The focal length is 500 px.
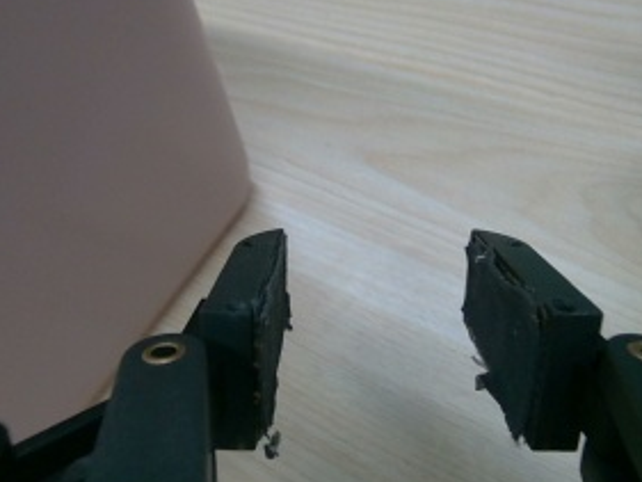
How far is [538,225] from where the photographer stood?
0.521 feet

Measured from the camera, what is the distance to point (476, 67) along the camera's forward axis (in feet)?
0.665

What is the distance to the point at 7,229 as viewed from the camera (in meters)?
0.103

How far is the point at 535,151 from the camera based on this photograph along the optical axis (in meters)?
0.175

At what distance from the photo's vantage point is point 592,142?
0.174 metres

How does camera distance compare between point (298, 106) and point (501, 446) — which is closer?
point (501, 446)

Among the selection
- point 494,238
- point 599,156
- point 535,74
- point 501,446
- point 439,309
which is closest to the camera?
point 494,238

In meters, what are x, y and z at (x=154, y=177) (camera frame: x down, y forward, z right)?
(-0.017, 0.132, -0.044)

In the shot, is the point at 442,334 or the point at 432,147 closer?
the point at 442,334

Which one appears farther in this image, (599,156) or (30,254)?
(599,156)

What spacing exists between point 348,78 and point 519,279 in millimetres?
151

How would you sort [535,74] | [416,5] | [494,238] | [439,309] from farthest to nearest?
1. [416,5]
2. [535,74]
3. [439,309]
4. [494,238]

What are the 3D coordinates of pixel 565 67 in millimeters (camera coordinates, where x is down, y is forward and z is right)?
(-70, 196, 99)

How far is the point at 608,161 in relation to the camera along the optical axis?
169mm

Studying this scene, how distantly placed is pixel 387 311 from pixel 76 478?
0.333ft

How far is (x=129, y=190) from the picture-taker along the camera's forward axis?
0.127 m

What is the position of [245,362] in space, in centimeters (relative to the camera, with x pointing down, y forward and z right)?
(1.8, 7.3, -1.1)

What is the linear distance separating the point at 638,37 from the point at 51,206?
8.83 inches

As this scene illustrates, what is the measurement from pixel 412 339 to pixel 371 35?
0.145 metres

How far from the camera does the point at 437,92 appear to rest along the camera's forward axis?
0.198 m

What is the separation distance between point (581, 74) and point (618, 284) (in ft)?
0.309

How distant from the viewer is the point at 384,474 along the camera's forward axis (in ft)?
0.414

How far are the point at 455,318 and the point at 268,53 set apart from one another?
0.487ft
